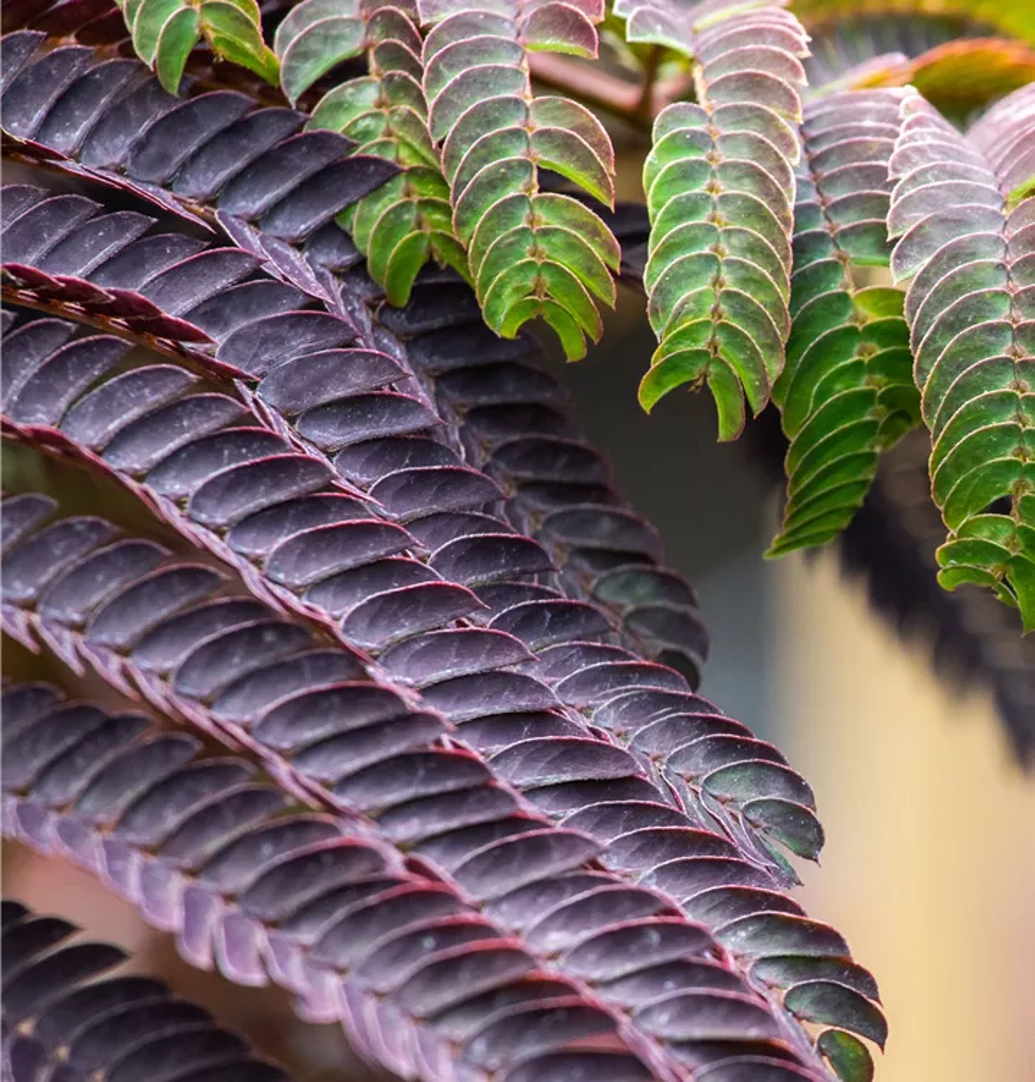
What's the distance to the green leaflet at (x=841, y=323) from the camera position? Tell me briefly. 22.8 centimetres or so.
